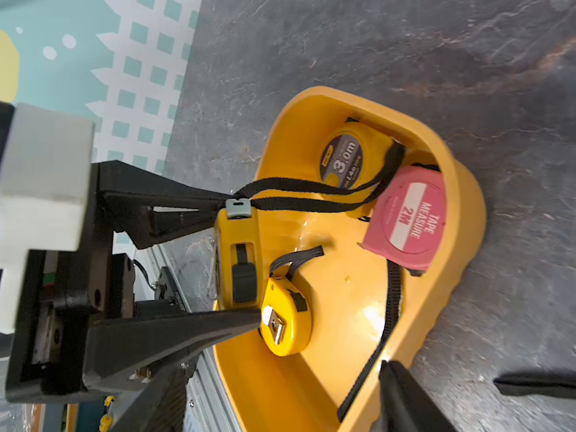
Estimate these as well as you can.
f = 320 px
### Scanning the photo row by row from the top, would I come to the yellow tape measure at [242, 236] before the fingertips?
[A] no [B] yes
B

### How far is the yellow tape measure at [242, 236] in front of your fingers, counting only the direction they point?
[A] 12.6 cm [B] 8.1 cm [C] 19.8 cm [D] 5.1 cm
B

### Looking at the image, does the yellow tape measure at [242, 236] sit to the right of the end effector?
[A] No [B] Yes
A

